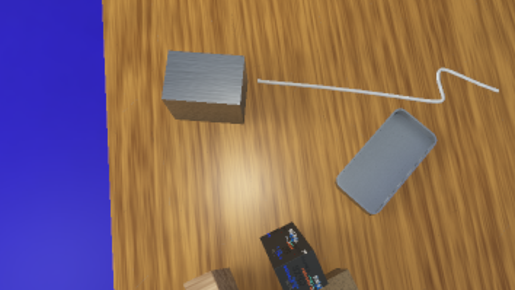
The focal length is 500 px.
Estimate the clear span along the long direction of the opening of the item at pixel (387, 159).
14.3 cm

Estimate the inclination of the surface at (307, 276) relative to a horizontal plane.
21°

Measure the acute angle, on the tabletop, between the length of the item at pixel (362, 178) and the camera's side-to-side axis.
47°

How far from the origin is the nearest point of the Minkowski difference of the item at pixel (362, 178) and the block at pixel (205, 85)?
15.3 cm

